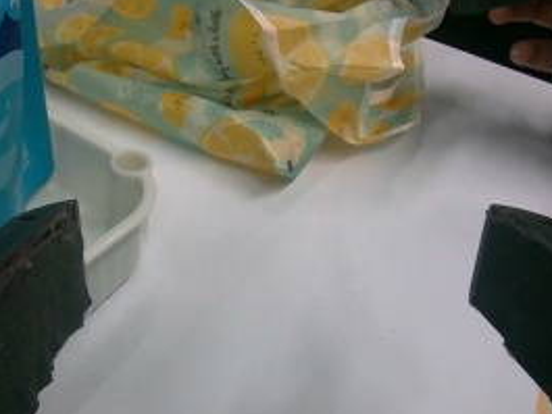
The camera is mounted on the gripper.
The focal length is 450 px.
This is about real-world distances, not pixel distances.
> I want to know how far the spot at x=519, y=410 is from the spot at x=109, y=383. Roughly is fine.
15 centimeters.
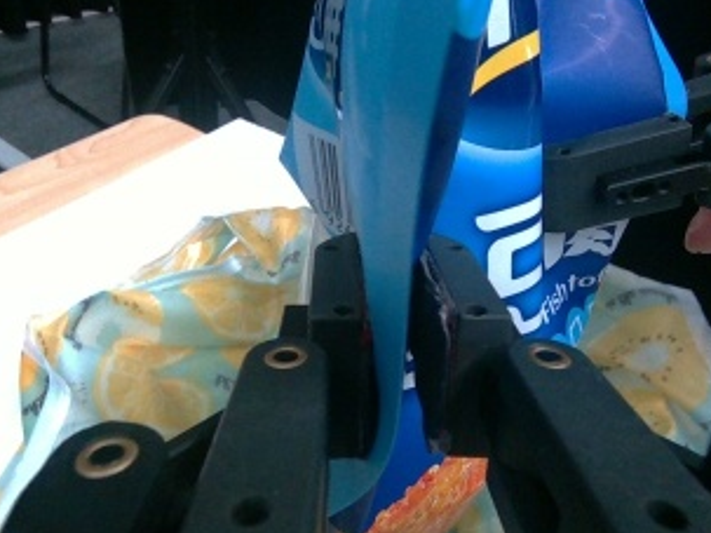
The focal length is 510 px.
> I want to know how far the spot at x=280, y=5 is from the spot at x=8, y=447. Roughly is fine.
126 centimeters.
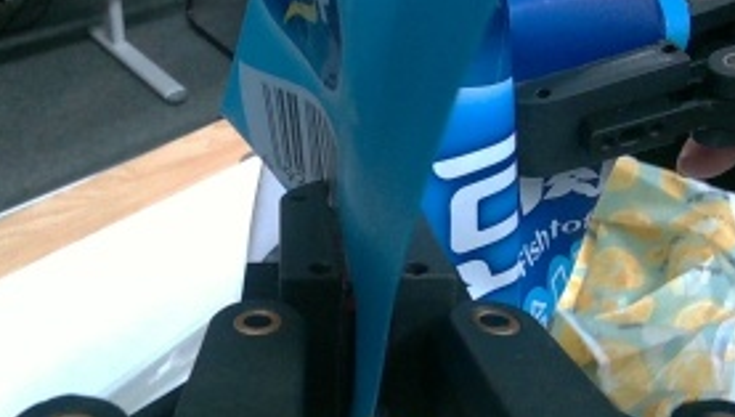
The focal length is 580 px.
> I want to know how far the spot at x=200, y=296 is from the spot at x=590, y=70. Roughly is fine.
33 centimeters.
